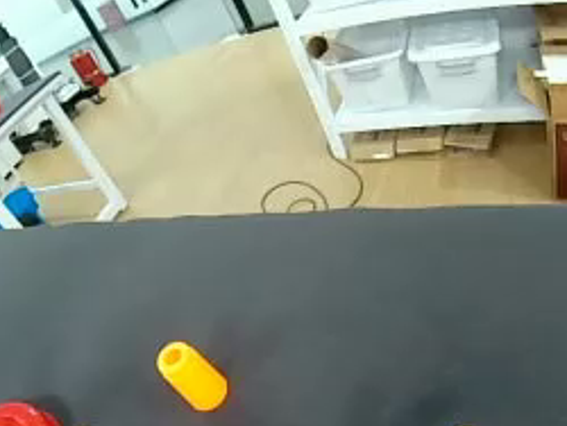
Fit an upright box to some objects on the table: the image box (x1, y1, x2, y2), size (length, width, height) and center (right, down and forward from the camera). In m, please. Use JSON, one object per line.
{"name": "orange plastic cup", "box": [156, 342, 229, 412], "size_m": [0.032, 0.026, 0.050], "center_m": [-0.063, 0.117, 0.325]}

